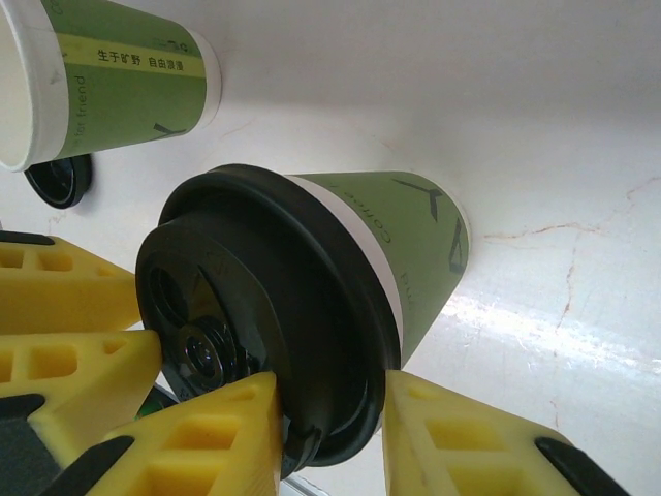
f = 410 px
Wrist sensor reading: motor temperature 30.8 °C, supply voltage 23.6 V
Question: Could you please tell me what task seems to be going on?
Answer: The gripper seems to be handling or picking up a paper coffee cup.

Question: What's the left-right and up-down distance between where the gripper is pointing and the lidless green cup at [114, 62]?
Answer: Shift 0.101 m to the left and 0.065 m up.

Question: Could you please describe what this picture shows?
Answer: Yellow gripper fingers are next to a green paper cup with a black lid lying on a white surface, with another green cup and a small black object nearby.

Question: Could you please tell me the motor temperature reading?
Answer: 30.8 °C

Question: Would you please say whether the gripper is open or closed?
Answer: It looks at least partly open.

